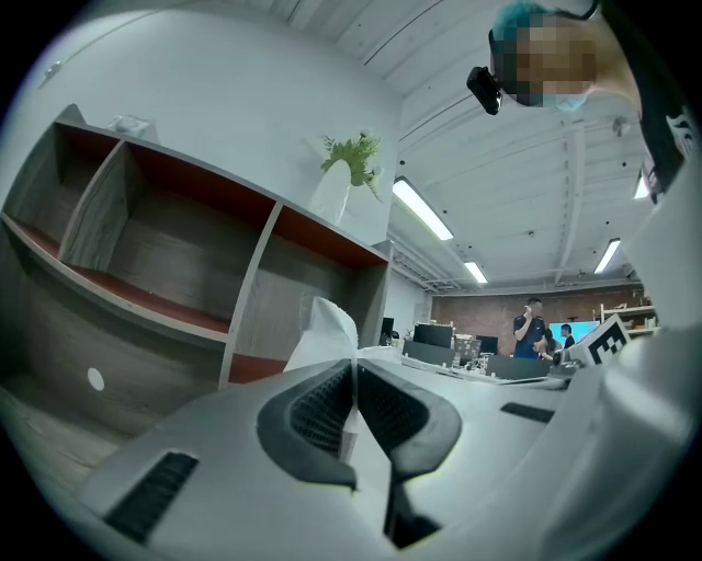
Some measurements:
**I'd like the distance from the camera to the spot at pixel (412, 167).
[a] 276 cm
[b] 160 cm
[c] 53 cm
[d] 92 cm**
b

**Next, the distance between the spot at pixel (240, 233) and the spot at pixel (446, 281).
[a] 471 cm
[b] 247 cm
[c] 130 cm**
a

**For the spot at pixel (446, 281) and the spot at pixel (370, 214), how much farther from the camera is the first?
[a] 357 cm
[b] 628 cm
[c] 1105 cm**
a

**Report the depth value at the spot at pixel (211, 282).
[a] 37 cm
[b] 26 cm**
b

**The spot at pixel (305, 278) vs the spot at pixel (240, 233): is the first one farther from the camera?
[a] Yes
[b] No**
a

